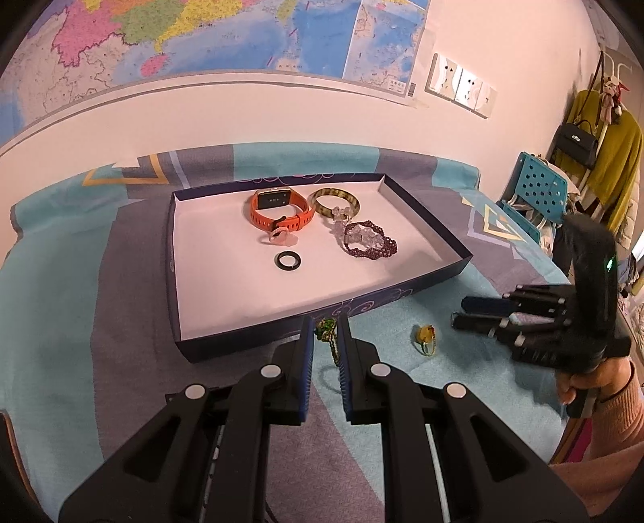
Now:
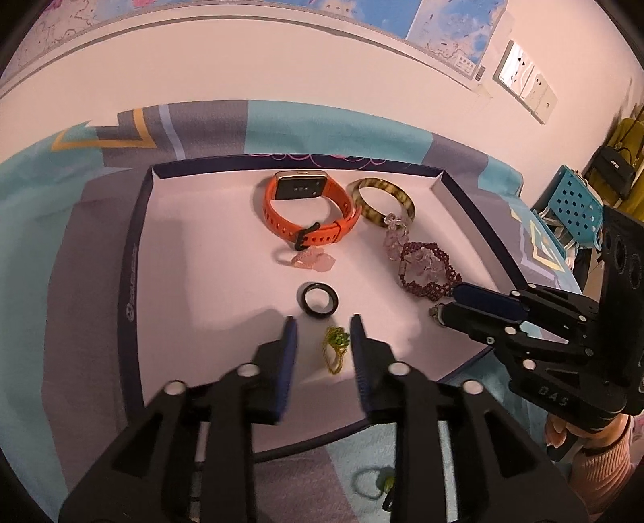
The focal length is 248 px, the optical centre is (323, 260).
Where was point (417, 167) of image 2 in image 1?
[362, 175]
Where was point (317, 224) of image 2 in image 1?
[284, 217]
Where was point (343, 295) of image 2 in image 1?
[305, 258]
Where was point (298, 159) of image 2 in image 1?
[271, 181]
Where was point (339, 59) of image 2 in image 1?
[294, 104]
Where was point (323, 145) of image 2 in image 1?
[290, 171]
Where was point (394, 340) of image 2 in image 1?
[342, 283]
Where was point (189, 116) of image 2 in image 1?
[192, 158]
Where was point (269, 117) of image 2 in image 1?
[249, 155]
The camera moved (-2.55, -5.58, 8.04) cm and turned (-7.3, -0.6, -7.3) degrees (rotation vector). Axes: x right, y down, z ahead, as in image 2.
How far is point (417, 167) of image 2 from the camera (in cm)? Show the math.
In image 1: (362, 175)
Lens distortion: too large to triangulate
Estimated depth ~ 24.0 cm
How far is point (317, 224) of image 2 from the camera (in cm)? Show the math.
In image 1: (284, 217)
Lens distortion: small
With the camera's turn undone = (284, 217) rotated by (7.3, 0.6, 7.3) degrees = (293, 179)
Shift in y = 179 - 224 = -45 px
Pixels from centre = 179 - 260 = -81 px
Depth = (focal length * move down - pixels from centre * move ahead) / shift = (248 * (-5.58) - (-81) * 8.04) / (-45) = (-1383.84 - (-651.24)) / (-45) = -732.6 / (-45) = 16.3 cm
